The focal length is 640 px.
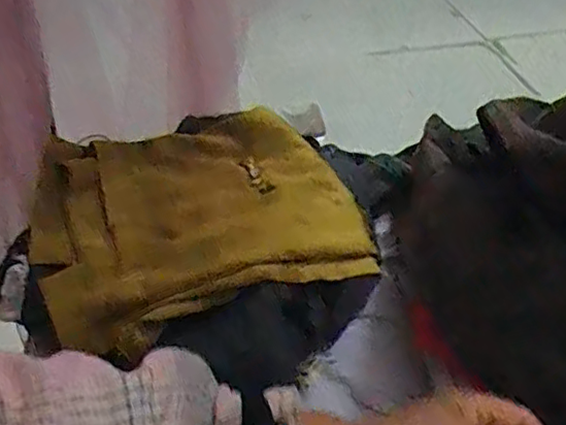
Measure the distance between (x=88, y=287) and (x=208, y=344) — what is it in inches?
5.79

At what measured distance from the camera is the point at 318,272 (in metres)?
0.534

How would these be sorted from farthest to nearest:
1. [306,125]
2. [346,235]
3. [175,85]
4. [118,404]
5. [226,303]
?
[175,85] > [306,125] > [346,235] > [226,303] > [118,404]

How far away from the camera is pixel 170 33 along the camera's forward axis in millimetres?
835

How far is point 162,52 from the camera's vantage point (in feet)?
2.830

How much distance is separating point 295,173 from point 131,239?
0.570ft

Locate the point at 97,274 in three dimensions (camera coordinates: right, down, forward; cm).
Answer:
(-17.2, 5.8, 58.8)

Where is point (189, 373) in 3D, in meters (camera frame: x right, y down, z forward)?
(-0.053, 0.091, 0.362)

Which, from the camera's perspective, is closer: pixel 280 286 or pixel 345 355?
pixel 280 286

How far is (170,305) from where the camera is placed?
1.702 ft

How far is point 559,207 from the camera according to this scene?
51.8cm

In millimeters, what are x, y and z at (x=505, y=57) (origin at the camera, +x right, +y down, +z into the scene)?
(742, -518, 2189)

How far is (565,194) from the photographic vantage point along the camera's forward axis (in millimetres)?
514

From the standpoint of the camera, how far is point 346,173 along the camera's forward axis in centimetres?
71.8

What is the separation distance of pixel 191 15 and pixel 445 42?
4.932ft

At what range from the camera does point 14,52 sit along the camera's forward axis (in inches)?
19.33

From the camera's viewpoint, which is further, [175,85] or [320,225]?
[175,85]

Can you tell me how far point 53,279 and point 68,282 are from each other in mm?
18

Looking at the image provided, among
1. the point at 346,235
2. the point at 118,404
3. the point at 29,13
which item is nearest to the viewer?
the point at 118,404

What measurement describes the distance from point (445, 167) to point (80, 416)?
43.1 centimetres

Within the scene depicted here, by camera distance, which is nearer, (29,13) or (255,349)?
(29,13)

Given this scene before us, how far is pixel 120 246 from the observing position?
60.4cm
